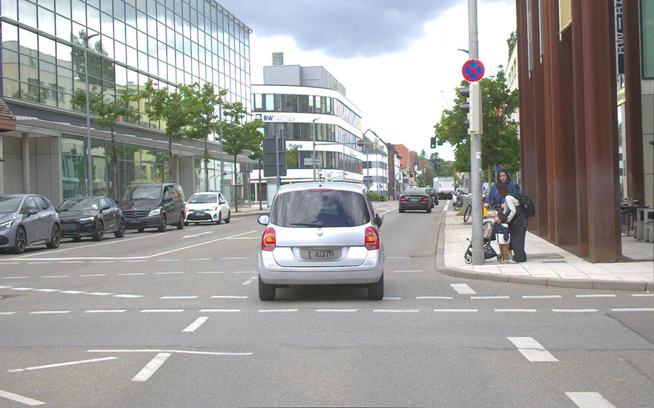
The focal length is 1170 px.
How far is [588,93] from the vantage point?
847 inches

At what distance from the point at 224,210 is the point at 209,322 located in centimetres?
3966

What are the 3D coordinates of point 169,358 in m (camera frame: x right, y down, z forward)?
(-1.37, 1.40, 10.32)

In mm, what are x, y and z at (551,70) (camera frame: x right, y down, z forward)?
(5792, -3279, 29802)

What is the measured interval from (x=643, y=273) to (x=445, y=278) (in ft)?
10.2

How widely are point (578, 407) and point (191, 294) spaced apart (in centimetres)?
925

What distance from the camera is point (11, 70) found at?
160 ft

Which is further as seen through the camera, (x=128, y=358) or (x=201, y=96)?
(x=201, y=96)

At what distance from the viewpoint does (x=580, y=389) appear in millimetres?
8697

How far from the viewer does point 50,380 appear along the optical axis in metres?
9.18

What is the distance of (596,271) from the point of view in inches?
705

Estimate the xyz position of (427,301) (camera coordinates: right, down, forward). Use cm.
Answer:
(134, 132, 1530)

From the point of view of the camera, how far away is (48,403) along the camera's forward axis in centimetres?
824

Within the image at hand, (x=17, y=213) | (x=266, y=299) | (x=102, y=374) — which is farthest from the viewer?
(x=17, y=213)

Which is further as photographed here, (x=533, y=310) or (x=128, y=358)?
(x=533, y=310)

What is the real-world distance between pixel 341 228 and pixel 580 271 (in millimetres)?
5102

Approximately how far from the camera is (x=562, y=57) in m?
25.5

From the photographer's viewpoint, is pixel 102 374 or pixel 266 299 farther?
pixel 266 299

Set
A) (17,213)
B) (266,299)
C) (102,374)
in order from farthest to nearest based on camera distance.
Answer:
(17,213) > (266,299) > (102,374)

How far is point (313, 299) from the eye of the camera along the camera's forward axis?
616 inches

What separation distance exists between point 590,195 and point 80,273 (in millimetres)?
9528

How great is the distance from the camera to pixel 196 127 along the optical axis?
72042mm

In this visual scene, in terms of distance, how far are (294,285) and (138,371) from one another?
16.7 ft
